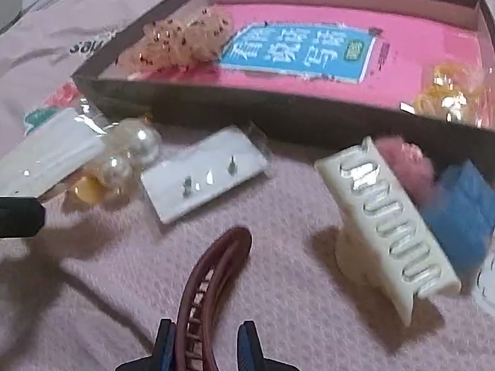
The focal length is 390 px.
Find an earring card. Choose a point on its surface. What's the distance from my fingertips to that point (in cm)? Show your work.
Where the fingertips would meet: at (209, 343), depth: about 12.9 cm
Earring card: at (203, 179), depth: about 20.5 cm
Forward = object depth - fingertip depth = 20.5 - 12.9 = 7.6 cm
Right of the fingertips: about -0.3 cm
Down from the fingertips: about -6.7 cm
Distance = sqrt(forward^2 + right^2 + down^2) = sqrt(7.6^2 + (-0.3)^2 + (-6.7)^2) = 10.1 cm
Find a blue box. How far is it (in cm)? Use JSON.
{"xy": [461, 208], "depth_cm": 13.5}
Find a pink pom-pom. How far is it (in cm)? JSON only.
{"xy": [402, 155], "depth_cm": 15.8}
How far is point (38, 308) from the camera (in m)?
0.198
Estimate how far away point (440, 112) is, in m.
0.191
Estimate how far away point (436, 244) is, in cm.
12.8
